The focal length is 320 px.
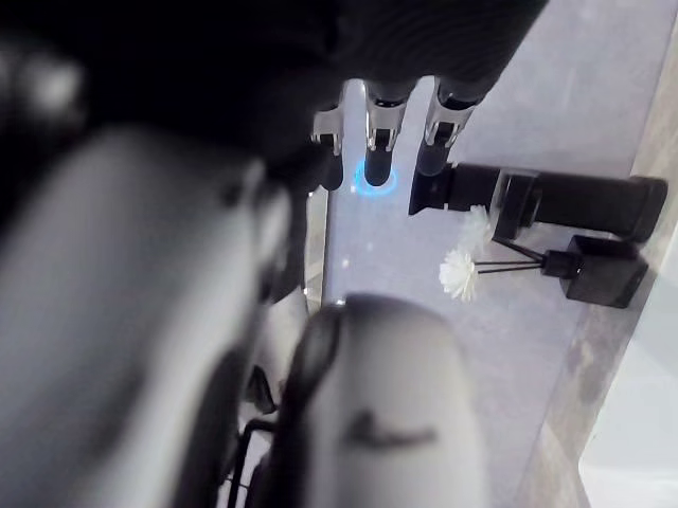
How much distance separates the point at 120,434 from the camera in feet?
0.17

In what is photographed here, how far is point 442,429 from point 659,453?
290mm

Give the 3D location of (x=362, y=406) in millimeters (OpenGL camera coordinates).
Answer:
(7, -30, -67)

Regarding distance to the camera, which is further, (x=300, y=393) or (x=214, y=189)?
(x=300, y=393)

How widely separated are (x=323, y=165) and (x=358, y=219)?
1.191 ft

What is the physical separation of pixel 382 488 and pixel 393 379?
2.2 centimetres

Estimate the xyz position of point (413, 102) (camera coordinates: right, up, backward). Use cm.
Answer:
(9.8, 19.2, -37.5)

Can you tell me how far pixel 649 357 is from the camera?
23.9cm

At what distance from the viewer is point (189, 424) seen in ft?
0.20

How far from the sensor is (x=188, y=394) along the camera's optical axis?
0.06 metres

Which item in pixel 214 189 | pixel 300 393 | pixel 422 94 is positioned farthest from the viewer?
pixel 422 94

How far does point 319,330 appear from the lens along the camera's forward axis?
0.272ft

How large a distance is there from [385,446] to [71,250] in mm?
67

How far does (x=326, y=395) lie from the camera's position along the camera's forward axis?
0.07 metres

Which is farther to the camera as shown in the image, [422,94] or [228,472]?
[422,94]

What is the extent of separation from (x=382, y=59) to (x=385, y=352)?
0.203 ft

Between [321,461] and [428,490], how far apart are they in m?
0.03

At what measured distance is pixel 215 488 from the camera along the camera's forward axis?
68mm

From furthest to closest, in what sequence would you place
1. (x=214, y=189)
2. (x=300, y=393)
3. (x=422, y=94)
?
(x=422, y=94) → (x=300, y=393) → (x=214, y=189)

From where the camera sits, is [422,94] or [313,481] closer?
[313,481]

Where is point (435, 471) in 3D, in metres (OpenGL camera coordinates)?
(0.025, -0.049, -0.075)

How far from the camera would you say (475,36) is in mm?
46

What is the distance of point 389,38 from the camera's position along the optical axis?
4.6cm
